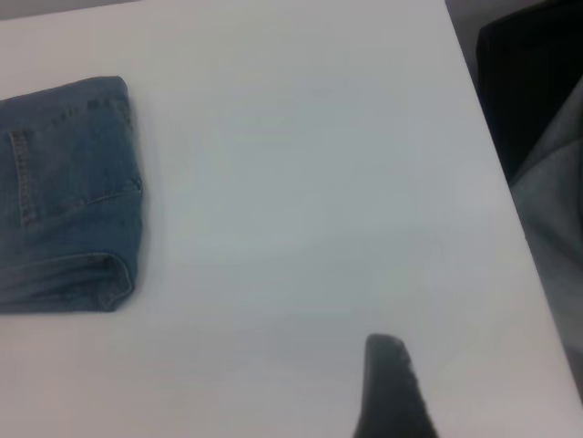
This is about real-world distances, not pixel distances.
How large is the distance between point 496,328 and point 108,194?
34.3 centimetres

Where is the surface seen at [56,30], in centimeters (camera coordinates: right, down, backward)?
(-26.7, -22.4, -64.8)

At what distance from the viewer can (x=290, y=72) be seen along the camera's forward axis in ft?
1.911

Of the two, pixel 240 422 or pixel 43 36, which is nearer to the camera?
pixel 240 422

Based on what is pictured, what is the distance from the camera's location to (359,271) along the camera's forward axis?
460 mm

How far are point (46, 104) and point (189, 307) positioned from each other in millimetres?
273

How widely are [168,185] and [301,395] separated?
23.3 centimetres

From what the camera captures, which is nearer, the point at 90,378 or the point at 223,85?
the point at 90,378

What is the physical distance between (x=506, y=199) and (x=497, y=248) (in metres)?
0.050

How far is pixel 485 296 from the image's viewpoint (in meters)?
0.439

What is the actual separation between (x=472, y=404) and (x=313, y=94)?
0.326 m

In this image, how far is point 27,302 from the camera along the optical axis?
0.463 m

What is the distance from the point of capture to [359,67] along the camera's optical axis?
576 millimetres

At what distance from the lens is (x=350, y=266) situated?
46.3 cm

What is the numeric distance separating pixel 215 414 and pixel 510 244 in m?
0.272

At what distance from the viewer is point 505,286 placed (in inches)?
17.38

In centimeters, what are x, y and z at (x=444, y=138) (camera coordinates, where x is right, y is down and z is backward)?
(14.8, -8.0, -52.0)

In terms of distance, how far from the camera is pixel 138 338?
44.8 cm

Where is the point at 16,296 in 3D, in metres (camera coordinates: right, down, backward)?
(-0.224, 0.060, -0.466)

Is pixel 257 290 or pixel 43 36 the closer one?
pixel 257 290

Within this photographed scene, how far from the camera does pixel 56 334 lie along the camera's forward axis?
45.6 centimetres
